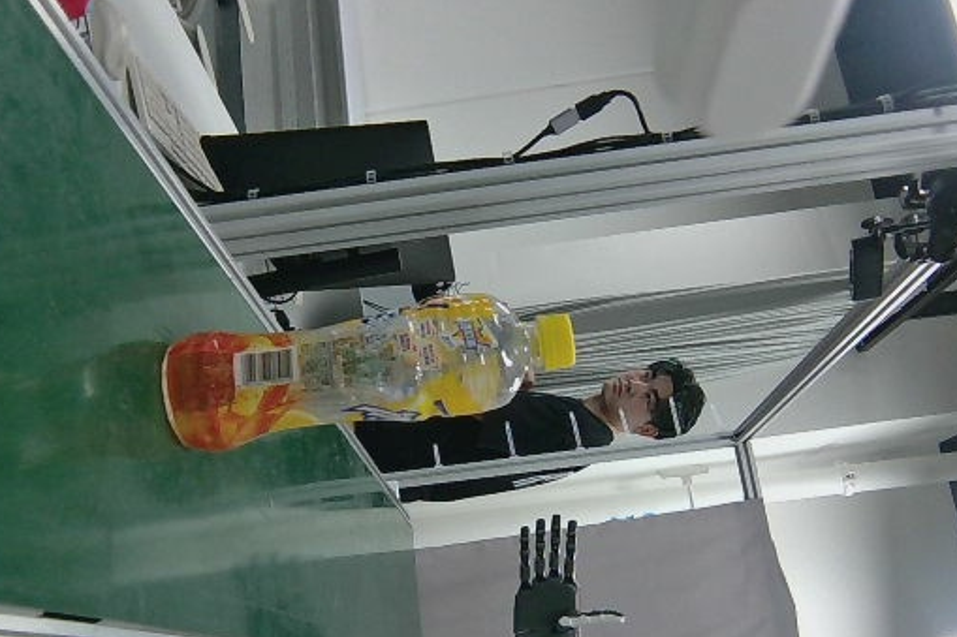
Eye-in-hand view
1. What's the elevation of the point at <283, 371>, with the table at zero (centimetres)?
approx. 6.4 cm
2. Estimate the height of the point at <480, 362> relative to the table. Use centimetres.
approx. 16.8 cm
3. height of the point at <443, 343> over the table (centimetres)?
approx. 15.0 cm
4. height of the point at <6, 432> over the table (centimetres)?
approx. 0.0 cm
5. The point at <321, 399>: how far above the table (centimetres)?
approx. 8.1 cm
